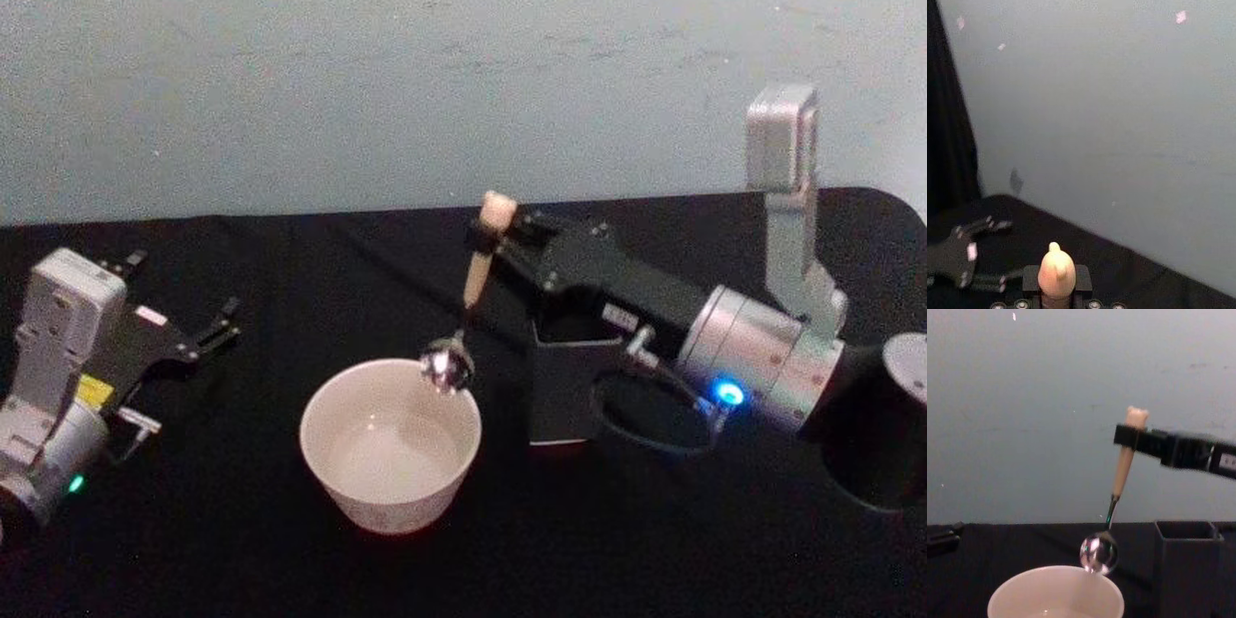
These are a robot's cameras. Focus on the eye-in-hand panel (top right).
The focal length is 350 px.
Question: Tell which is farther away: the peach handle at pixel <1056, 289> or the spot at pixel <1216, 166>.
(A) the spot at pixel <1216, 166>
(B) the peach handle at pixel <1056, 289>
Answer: A

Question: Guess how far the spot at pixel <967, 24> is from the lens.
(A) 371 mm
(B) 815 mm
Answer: B

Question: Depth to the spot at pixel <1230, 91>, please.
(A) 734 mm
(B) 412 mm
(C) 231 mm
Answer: B

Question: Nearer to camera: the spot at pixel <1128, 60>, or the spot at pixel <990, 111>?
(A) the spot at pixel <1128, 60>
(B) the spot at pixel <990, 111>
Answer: A

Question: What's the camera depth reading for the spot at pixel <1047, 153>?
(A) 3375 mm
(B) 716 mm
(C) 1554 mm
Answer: B

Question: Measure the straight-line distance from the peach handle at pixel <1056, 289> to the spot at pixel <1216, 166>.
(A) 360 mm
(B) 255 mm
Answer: A

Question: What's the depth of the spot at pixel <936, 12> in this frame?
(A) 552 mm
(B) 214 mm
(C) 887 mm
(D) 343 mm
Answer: C

